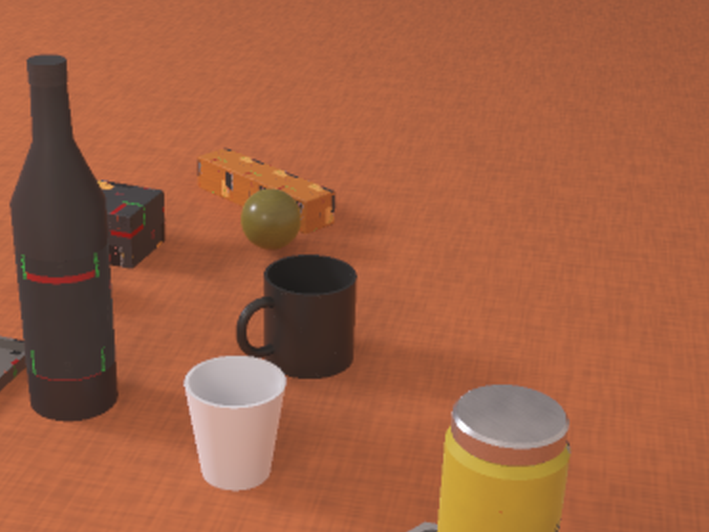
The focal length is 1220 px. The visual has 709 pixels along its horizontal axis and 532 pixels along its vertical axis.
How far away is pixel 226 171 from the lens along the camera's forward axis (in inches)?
56.91

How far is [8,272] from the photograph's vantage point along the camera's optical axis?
126.5 cm

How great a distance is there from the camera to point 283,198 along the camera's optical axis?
1311mm

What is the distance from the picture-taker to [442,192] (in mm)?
1507

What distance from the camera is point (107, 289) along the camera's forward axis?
3.267 ft

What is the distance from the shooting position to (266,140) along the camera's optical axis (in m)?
1.653

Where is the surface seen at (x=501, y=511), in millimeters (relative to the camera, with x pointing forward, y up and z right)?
(649, -131, 78)

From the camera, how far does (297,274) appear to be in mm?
1135

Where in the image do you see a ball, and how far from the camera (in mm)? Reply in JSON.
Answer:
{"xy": [270, 219], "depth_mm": 1298}

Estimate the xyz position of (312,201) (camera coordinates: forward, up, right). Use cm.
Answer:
(136.8, 7.2, -4.8)

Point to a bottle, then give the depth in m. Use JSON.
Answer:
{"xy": [62, 261], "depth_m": 0.951}

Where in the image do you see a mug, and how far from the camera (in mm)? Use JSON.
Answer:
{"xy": [302, 320], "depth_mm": 1068}

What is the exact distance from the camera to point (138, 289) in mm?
1240
